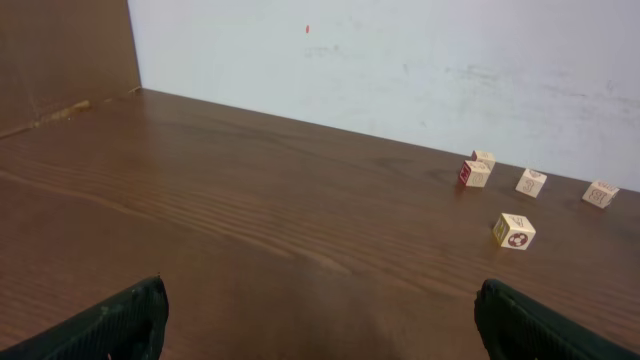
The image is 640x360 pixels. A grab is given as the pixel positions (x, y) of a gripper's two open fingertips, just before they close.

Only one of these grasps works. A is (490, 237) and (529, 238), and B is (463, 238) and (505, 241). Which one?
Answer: A

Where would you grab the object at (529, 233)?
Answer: [[481, 216], [538, 262]]

